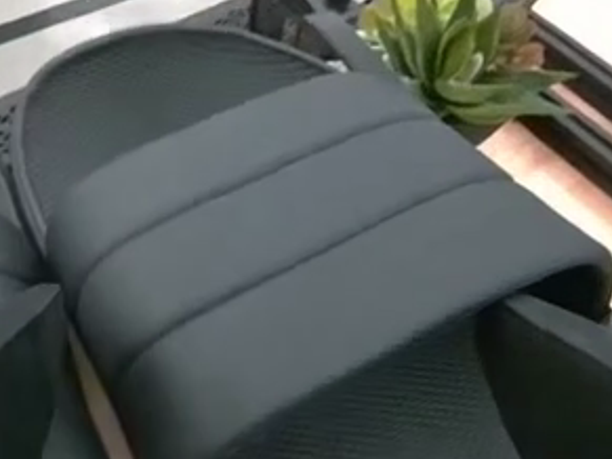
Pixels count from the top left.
- How far is the surface at (x=514, y=55) from where the picture was taken (centimetres)? Round it.
- 36 centimetres
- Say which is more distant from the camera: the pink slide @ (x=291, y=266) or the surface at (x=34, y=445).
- Not in frame
- Where in the image do you see a small potted plant, and how far from the camera (in centimetres)?
- (x=451, y=30), 34 centimetres
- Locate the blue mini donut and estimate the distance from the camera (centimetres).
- No blue mini donut in this image
